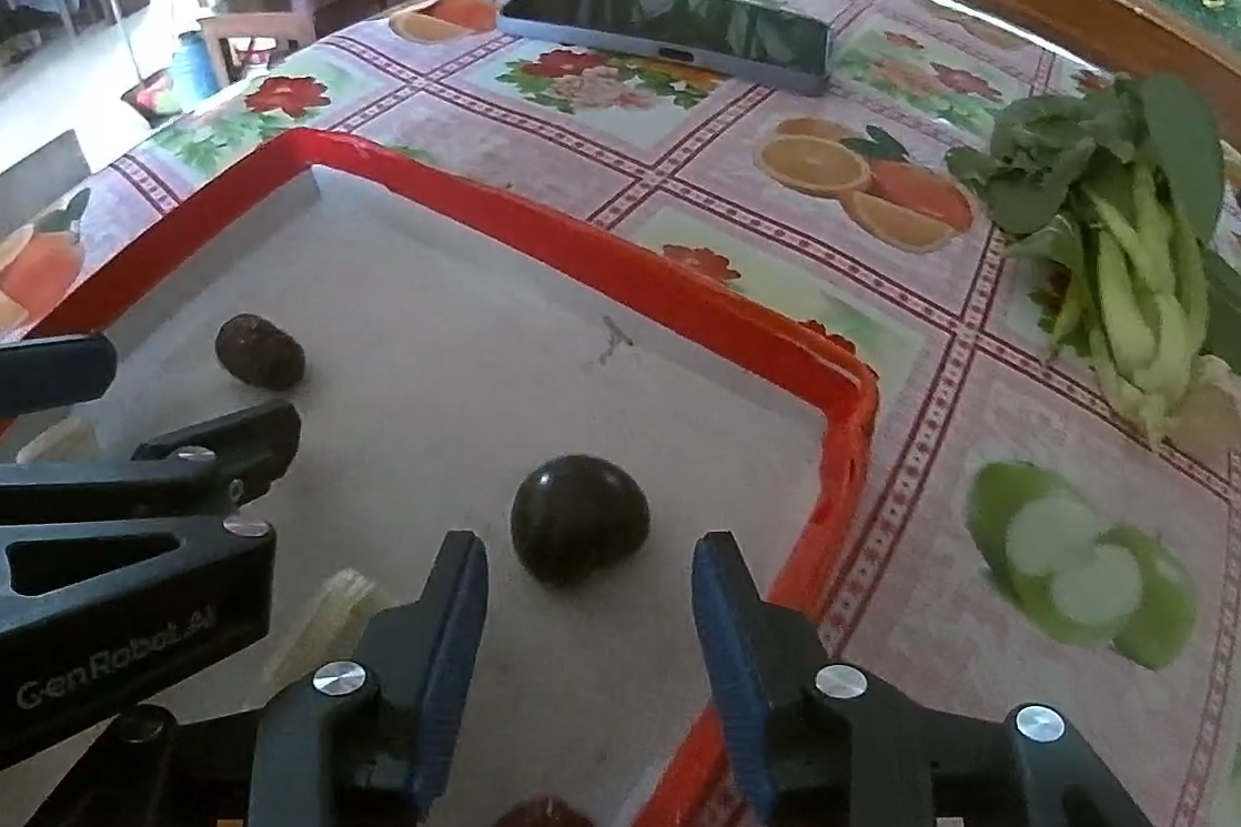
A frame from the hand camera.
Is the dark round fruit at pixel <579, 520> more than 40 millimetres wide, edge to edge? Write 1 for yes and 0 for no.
0
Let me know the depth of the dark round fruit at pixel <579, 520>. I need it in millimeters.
131
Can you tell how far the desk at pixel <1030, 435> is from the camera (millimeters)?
167
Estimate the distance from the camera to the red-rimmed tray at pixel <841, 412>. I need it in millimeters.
147
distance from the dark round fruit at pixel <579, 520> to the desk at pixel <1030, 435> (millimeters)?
136
